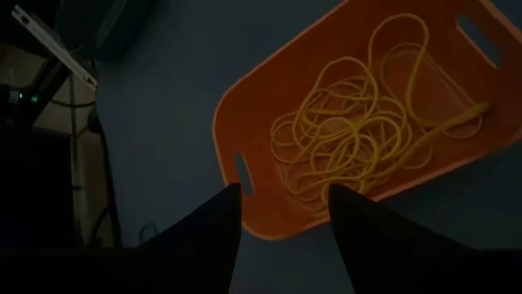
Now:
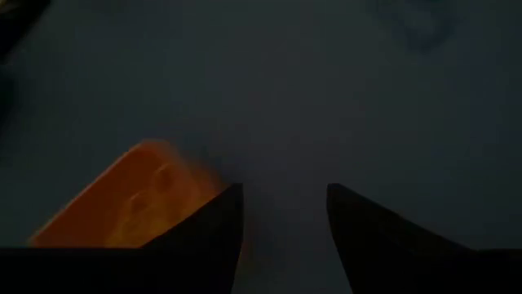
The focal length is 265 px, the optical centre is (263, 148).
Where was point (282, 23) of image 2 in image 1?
out of view
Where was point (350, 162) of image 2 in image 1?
out of view
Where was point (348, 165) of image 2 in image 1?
out of view
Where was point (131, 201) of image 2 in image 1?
[329, 65]
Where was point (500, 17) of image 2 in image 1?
out of view
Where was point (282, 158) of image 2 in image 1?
out of view
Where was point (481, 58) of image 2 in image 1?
out of view
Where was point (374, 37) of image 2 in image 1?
out of view
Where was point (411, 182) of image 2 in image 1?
out of view
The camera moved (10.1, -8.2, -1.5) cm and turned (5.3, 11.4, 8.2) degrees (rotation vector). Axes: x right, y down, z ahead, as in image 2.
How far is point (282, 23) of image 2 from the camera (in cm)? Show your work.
In image 1: out of view, so can't triangulate
Estimated depth ≈ 22.2 cm
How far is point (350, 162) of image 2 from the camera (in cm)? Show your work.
In image 1: out of view, so can't triangulate
Estimated depth ≈ 17.6 cm
